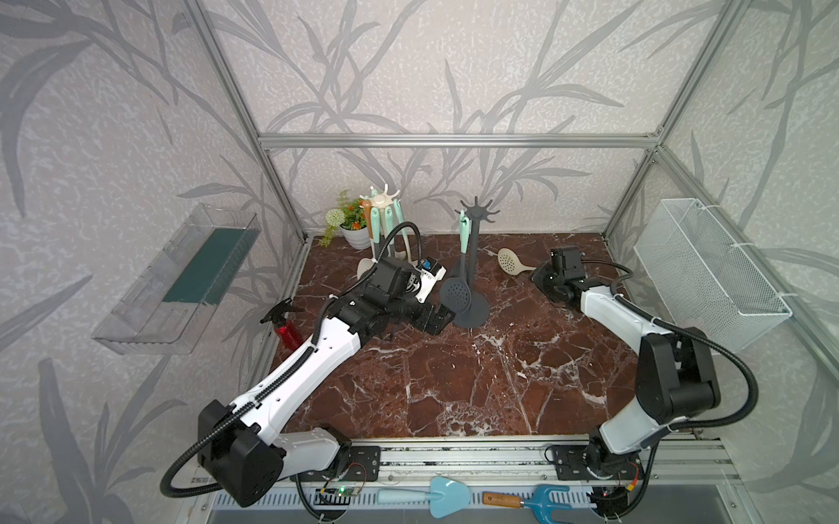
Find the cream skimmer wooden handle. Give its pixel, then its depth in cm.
(367, 204), 72.7 cm
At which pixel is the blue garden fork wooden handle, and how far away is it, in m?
(542, 491), 0.699 m
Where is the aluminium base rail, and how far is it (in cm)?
(481, 461), 76.4 cm
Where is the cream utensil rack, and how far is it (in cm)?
(383, 200), 74.3 cm
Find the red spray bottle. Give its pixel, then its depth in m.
(278, 315), 0.834 m
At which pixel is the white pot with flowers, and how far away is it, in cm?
(352, 225), 109.7 cm
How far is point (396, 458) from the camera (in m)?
0.770
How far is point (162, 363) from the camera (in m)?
0.662
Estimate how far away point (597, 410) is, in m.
0.829
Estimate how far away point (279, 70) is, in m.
0.831
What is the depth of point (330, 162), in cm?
103.4
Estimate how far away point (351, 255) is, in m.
1.172
